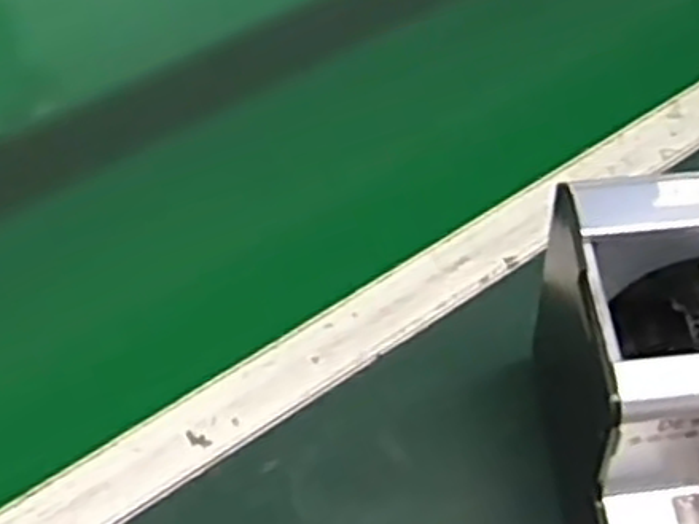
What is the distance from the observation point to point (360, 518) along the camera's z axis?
0.500m

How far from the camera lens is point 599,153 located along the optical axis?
631 millimetres

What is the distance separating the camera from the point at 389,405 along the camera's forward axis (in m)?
0.534

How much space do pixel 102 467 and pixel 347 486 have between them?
0.118 metres

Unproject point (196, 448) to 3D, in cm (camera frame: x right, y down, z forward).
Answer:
(-7.4, 9.2, 52.4)

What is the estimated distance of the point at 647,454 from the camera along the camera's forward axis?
408 millimetres

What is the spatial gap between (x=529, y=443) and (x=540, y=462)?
0.013 meters

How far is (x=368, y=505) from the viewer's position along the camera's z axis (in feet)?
1.653

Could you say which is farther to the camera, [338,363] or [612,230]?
[338,363]

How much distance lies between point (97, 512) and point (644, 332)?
27.3cm

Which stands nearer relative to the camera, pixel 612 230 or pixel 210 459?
pixel 612 230

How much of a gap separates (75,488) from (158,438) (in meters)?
0.043

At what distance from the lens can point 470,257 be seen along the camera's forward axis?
1.935 feet

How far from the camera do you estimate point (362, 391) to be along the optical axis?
539mm

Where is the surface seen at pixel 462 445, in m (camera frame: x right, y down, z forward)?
(0.058, 0.093, 0.519)

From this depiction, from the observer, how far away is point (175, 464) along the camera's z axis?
520mm

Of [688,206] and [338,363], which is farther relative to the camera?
[338,363]

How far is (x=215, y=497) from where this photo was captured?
507 mm

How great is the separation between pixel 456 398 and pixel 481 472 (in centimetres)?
4.4

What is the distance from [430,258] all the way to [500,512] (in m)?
0.158

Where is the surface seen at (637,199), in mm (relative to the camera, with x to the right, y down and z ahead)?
(119, -26, 412)
